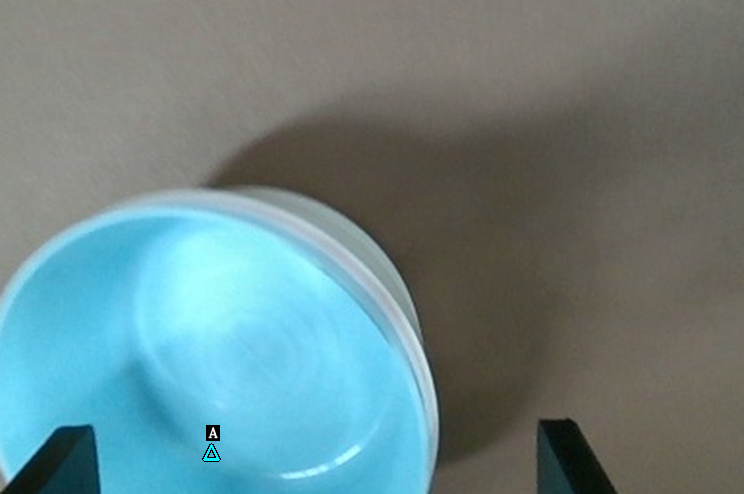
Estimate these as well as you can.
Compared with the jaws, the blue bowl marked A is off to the left.
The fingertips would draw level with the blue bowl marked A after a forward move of 61mm.
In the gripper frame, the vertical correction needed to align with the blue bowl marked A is 37mm down.
